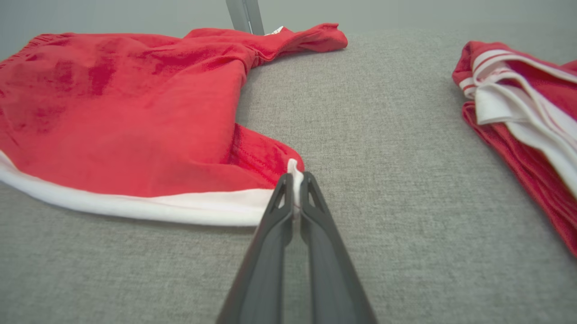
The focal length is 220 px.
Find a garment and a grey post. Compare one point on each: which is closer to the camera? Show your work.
Garment: at (135, 135), depth ≈ 14.5 cm
Grey post: at (245, 15), depth ≈ 53.6 cm
Comparison: 14.5 < 53.6
Answer: garment
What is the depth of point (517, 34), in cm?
22.3
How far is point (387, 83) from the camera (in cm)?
17.4
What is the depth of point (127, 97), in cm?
19.4
